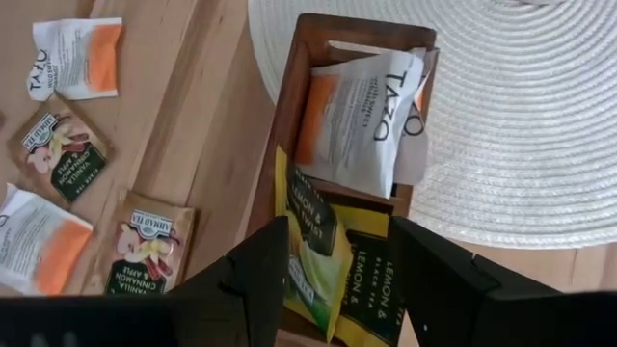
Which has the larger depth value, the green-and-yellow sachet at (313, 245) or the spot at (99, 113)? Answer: The spot at (99, 113) is the more distant one.
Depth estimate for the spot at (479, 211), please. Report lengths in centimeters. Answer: Estimated at 19.5 cm.
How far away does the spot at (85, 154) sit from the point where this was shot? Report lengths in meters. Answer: About 0.232 m.
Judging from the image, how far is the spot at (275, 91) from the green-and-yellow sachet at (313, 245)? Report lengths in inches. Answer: Looks like 4.9 in.
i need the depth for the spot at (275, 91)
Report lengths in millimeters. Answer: Close to 222 mm.
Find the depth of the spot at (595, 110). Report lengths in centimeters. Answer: Estimated at 19.3 cm.
